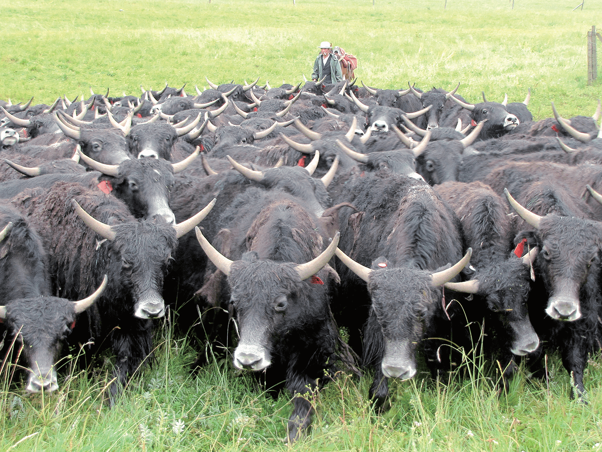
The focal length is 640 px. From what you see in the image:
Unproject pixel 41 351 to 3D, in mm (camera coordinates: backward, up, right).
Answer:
(-4575, -883, -1821)

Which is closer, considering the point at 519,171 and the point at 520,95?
the point at 519,171

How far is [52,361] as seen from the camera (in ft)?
15.2

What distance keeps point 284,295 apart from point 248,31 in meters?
27.0

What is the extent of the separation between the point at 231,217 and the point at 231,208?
14 centimetres

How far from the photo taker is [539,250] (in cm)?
510

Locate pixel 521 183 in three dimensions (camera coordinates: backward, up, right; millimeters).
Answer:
(-6850, 457, 2349)

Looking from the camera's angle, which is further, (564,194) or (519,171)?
(519,171)

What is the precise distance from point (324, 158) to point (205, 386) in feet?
11.8

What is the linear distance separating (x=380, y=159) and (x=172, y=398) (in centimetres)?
372

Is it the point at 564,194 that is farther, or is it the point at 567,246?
the point at 564,194

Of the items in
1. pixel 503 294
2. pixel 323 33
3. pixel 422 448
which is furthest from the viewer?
pixel 323 33

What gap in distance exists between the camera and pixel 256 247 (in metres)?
5.22

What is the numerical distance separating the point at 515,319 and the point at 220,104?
385 inches

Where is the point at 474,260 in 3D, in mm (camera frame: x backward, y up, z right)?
(-5364, -285, 1437)

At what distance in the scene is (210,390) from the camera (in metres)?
5.20

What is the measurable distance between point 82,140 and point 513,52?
20323 millimetres

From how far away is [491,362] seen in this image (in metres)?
5.33

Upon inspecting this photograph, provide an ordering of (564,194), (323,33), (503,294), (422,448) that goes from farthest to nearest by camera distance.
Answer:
(323,33), (564,194), (503,294), (422,448)

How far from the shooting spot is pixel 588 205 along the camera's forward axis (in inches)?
243

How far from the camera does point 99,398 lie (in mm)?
4991

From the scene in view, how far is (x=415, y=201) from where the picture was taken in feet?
18.2

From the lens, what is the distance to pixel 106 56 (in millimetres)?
23751
